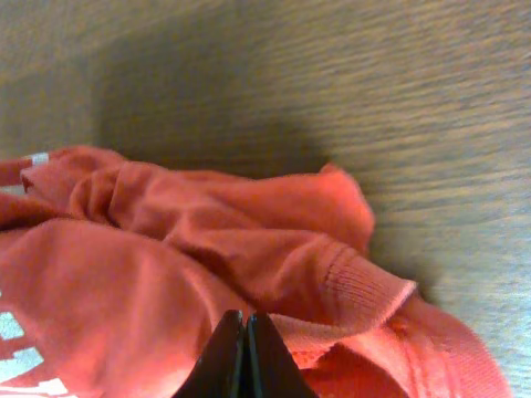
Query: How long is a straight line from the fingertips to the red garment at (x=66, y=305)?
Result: 5.6 centimeters.
